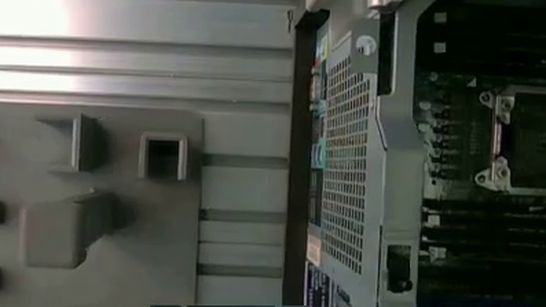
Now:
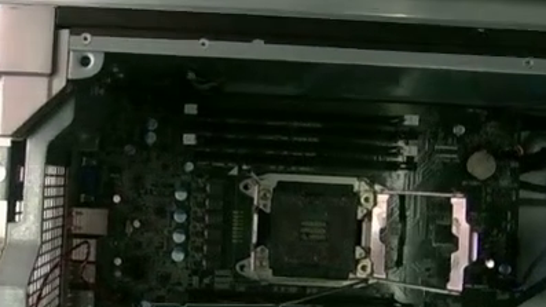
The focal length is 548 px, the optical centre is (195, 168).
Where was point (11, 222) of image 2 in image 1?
[384, 95]
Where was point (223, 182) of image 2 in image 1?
[463, 93]
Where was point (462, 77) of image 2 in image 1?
out of view
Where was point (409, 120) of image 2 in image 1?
out of view
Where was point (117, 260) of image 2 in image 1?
hidden
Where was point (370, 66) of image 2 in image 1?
out of view
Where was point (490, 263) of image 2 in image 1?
out of view
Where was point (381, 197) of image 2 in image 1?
out of view
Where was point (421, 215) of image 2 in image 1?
out of view
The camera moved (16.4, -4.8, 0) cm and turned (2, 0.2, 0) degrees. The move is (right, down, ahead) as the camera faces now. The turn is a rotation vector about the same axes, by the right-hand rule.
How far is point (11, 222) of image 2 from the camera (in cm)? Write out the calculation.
Match in image 1: (384, 95)
Lens distortion: small
Corrected for the turn = (384, 95) rotated by (-2, -0.2, 0) degrees = (381, 114)
Disparity in x = 381 - 11 = 370 px
Pixels from centre = 381 - 195 = 186 px
Depth = (focal length * move right - pixels from centre * move ahead) / disparity = (548 * 16.4 - 186 * 0) / 370 = (8987.2 - 0) / 370 = 8987.2 / 370 = 24.3 cm
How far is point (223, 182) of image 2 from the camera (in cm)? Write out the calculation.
Match in image 1: (463, 93)
Lens distortion: small
Corrected for the turn = (463, 93) rotated by (-2, -0.2, 0) degrees = (460, 113)
Disparity in x = 460 - 223 = 237 px
Pixels from centre = 460 - 195 = 265 px
Depth = (focal length * move right - pixels from centre * move ahead) / disparity = (548 * 16.4 - 265 * 0) / 237 = (8987.2 - 0) / 237 = 8987.2 / 237 = 37.9 cm
